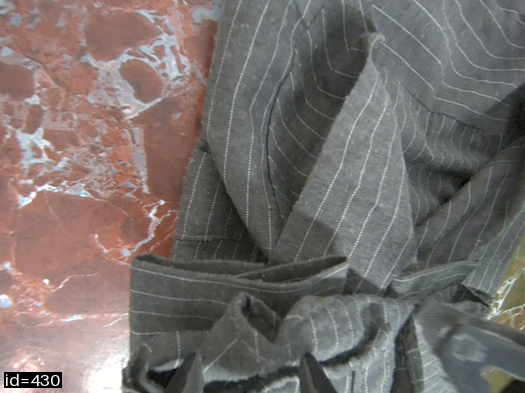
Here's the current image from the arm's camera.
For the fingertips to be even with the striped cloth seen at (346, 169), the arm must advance six centimetres.
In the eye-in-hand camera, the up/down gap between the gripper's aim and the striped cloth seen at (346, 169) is five centimetres up.
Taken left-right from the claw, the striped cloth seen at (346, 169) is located five centimetres right.
